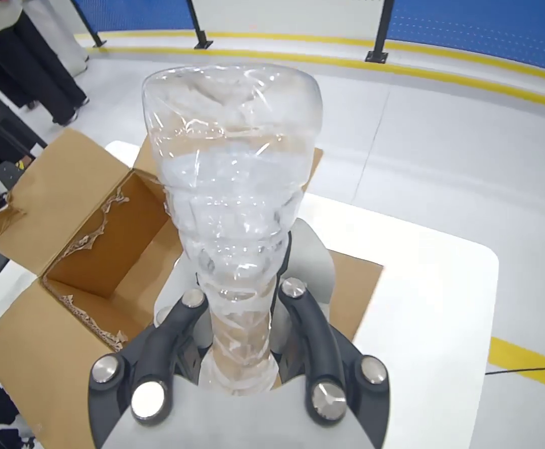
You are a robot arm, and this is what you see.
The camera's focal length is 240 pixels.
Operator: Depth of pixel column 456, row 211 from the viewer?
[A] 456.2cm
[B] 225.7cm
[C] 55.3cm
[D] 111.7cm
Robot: [D]
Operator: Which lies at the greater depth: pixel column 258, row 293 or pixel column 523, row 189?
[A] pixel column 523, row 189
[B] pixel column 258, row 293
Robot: [A]
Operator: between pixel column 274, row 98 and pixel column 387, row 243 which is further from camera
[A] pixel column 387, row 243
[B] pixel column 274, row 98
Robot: [A]
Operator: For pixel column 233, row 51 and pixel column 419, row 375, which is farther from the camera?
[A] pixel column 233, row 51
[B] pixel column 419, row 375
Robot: [A]
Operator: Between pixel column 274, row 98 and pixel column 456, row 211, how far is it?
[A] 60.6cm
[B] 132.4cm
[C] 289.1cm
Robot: [B]
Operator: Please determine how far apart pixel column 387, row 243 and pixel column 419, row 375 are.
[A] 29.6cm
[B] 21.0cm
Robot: [B]
